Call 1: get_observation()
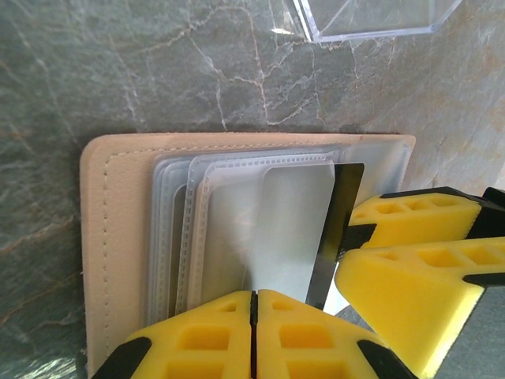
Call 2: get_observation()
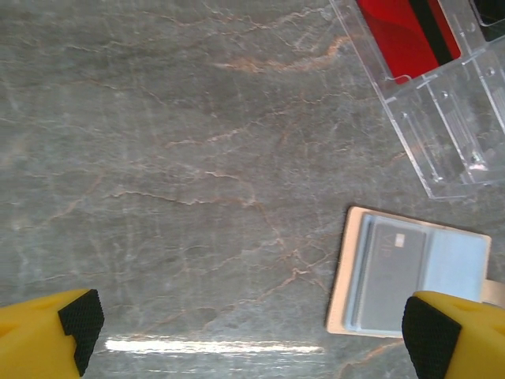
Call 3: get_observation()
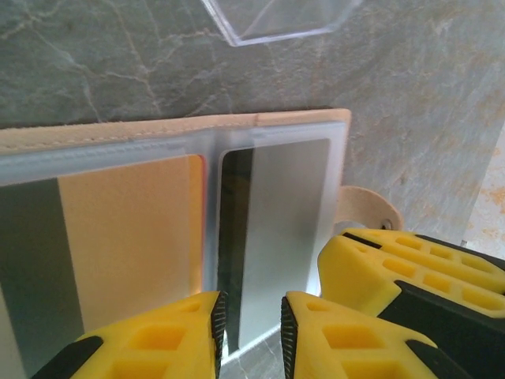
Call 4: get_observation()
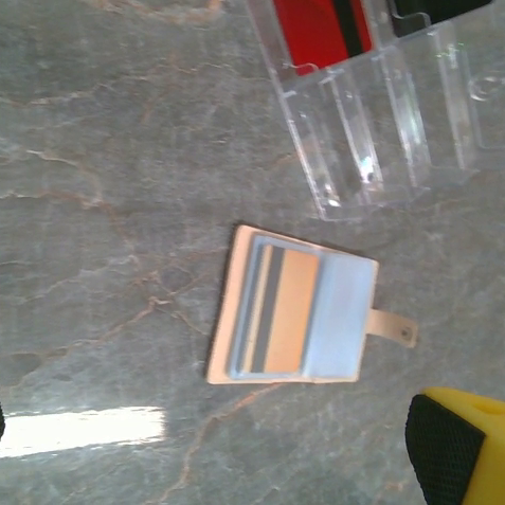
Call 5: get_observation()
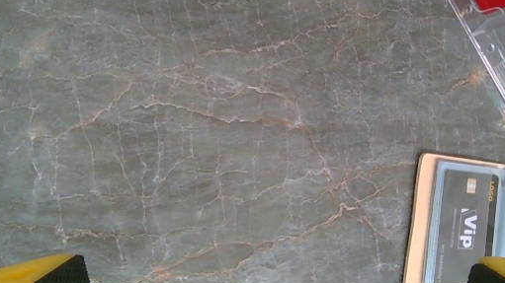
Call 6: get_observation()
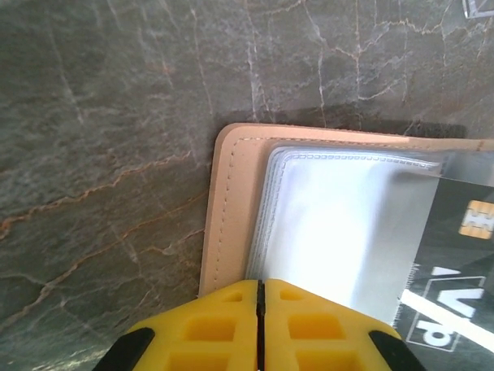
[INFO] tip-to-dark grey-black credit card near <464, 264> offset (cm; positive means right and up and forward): [6.1, 0.7, 0.6]
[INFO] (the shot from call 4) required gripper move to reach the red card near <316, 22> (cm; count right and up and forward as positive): [6.7, 8.8, 22.3]
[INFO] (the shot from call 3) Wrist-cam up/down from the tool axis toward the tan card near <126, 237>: up
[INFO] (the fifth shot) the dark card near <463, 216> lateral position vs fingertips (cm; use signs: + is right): 14.0
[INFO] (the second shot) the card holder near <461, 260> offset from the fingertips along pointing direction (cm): 15.9
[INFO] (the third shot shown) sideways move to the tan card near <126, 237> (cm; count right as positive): -3.3
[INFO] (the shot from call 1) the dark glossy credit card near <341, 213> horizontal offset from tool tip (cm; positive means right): 3.7
